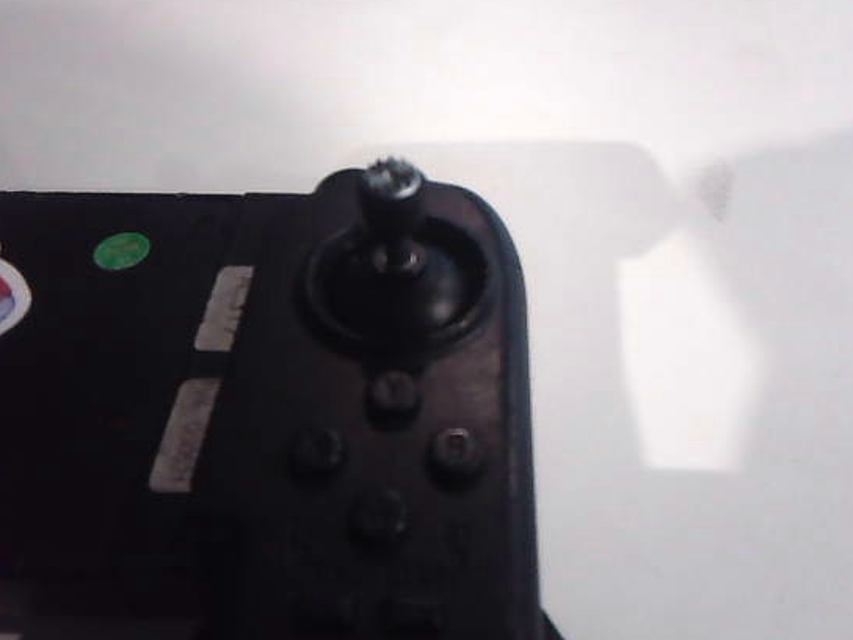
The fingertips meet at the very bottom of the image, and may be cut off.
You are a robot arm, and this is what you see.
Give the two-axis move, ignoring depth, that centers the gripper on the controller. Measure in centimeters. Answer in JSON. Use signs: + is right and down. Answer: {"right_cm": -1.9, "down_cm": -2.4}
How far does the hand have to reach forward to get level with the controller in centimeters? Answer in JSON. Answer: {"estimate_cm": 1.3}
